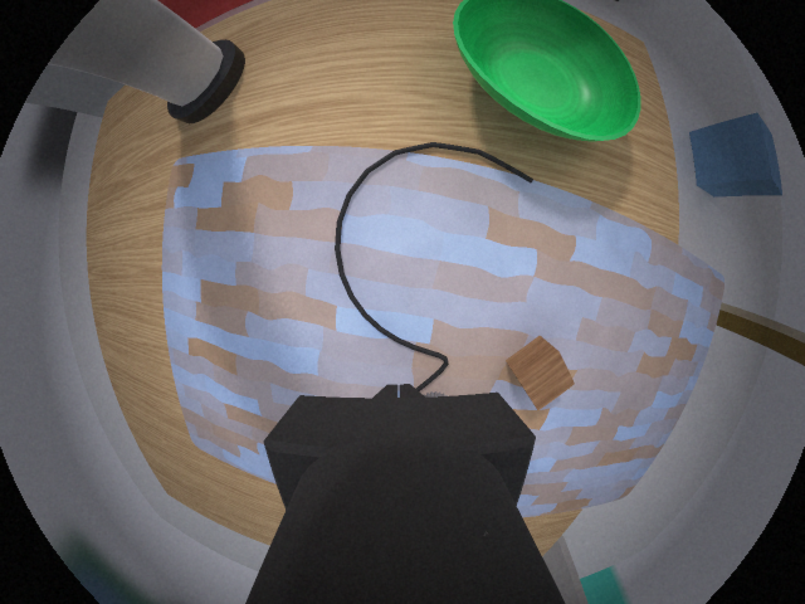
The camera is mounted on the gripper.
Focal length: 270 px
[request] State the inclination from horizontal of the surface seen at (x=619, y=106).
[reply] 63 deg
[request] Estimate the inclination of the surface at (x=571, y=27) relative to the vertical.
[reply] 27 deg
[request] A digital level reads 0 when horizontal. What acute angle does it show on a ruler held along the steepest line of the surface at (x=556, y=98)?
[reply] 0 deg
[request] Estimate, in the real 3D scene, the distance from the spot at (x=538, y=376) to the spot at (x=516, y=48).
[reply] 0.246 m
